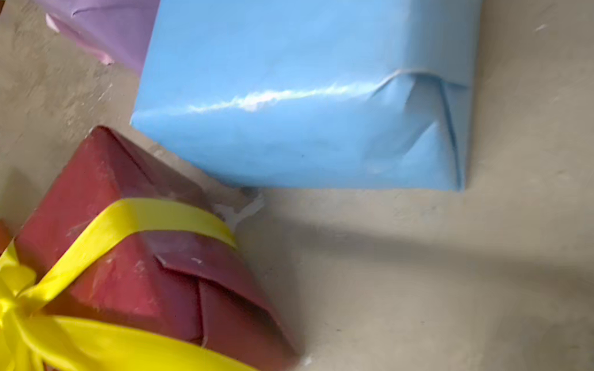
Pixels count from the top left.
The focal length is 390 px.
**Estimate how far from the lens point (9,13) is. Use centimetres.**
Close to 60.2 centimetres.

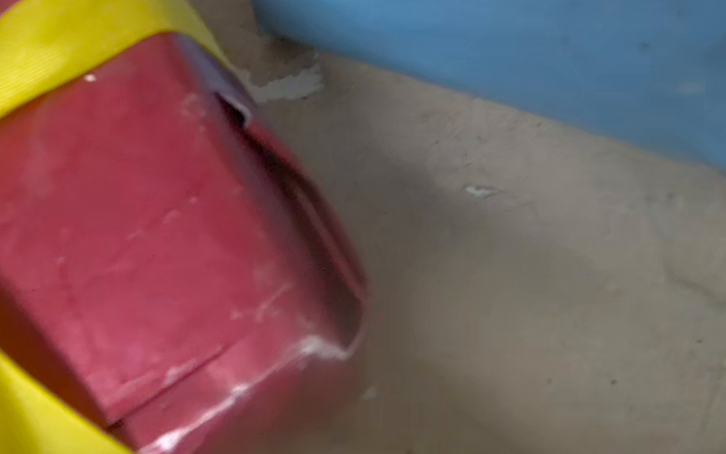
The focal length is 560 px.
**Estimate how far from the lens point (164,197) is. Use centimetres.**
Close to 8.4 centimetres.

